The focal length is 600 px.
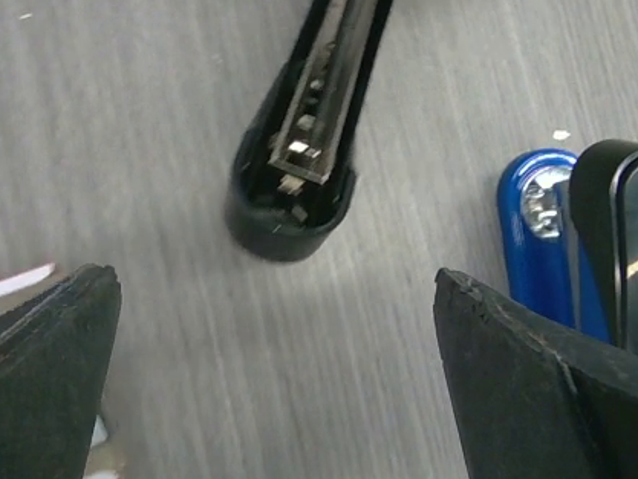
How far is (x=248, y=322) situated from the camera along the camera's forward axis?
213mm

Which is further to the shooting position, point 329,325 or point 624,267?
point 329,325

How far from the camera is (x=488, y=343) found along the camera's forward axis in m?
0.116

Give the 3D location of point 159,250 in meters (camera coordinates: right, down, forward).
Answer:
(-0.056, 0.004, 0.211)

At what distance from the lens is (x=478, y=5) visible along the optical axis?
0.229 metres

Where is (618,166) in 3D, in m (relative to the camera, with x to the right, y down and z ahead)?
(0.081, -0.020, 0.165)

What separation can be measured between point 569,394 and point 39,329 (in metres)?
0.084

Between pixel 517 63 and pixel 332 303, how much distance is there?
115 mm

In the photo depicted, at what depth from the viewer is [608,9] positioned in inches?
9.24

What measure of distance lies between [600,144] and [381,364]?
0.336ft

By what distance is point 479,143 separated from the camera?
22.6cm

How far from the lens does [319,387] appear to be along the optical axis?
215mm

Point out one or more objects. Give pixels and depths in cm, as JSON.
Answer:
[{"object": "blue stapler", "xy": [534, 222], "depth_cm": 21.7}]

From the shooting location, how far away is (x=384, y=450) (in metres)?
0.217

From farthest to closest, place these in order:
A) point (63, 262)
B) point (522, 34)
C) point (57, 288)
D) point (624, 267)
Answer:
point (522, 34)
point (63, 262)
point (624, 267)
point (57, 288)

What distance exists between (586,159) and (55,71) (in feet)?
0.593

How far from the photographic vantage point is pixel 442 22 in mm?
227

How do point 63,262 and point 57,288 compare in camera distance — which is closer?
point 57,288
